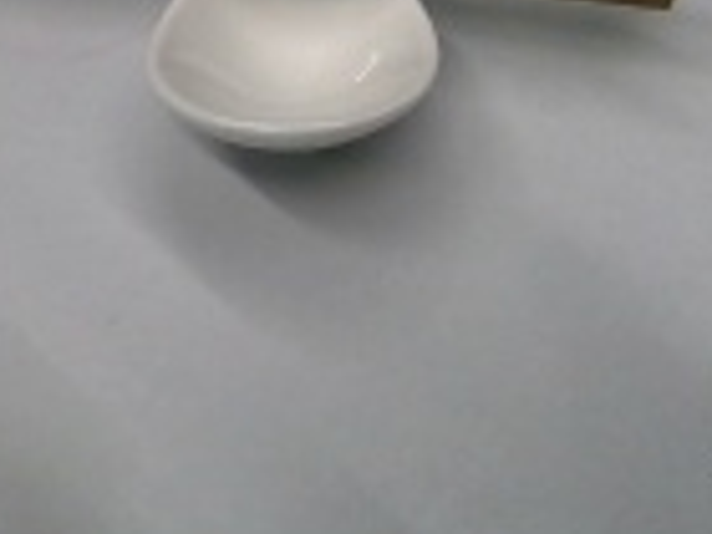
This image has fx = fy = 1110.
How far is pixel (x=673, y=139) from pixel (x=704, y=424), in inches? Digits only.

1.8

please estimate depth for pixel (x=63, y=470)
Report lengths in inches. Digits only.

5.6

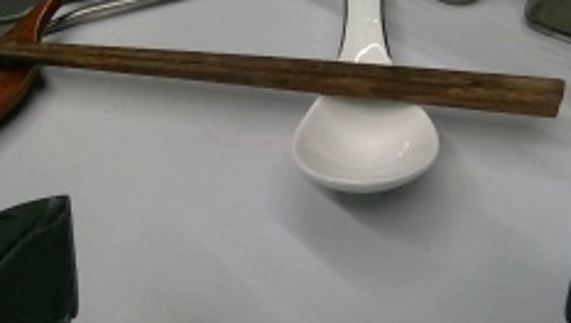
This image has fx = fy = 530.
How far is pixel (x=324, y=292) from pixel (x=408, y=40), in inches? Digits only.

4.4

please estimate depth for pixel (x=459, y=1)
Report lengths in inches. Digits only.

8.6

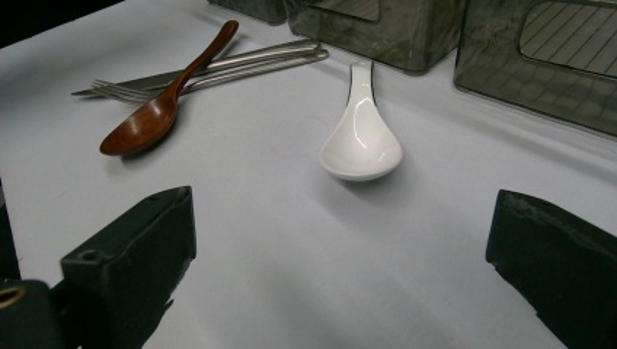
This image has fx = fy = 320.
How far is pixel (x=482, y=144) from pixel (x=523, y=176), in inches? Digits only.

1.1

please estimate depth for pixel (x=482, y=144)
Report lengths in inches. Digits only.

6.7

